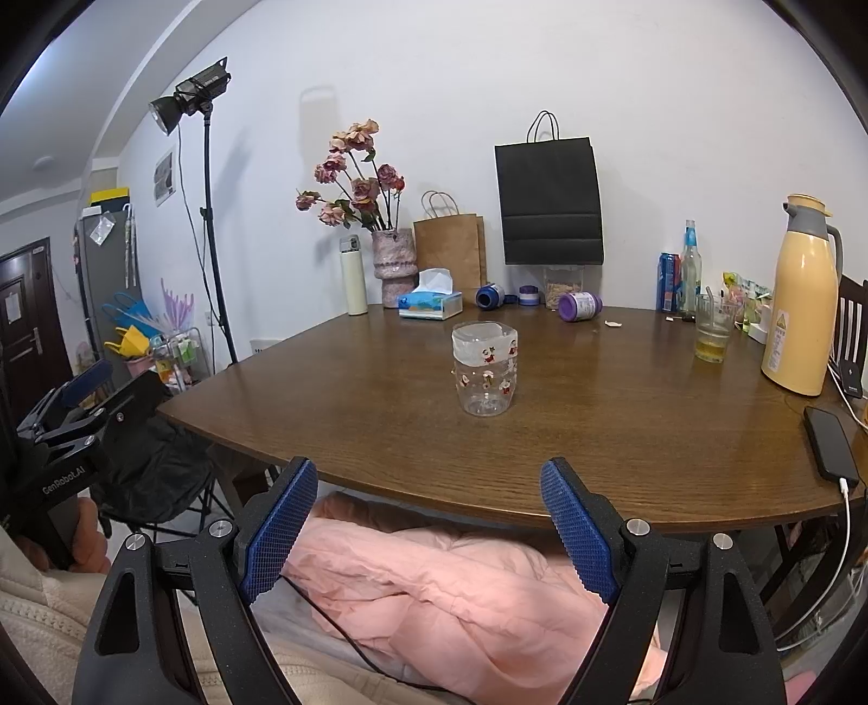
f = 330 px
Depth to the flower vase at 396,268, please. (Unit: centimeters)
Approx. 93.8 cm

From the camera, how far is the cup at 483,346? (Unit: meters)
Approx. 0.325 m

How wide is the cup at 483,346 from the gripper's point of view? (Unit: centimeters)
Approx. 6.7 cm

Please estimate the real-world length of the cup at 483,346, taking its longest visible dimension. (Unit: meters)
Approx. 0.105 m

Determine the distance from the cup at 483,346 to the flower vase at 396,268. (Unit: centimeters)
Approx. 68.5 cm

